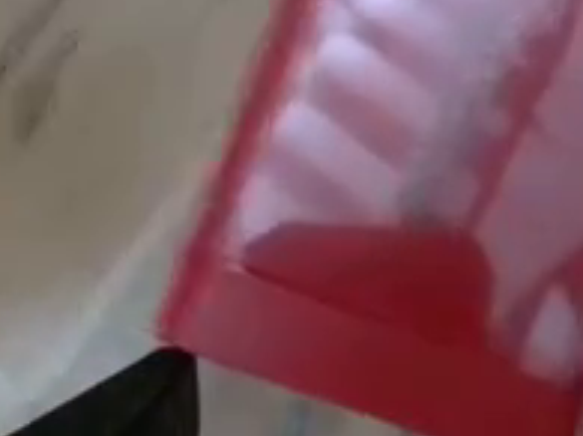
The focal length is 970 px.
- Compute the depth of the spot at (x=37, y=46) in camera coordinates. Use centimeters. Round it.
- 13 centimeters
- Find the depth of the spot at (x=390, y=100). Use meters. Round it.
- 0.12 meters
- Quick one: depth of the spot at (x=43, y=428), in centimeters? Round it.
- 9 centimeters
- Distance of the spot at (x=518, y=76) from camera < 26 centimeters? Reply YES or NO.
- YES
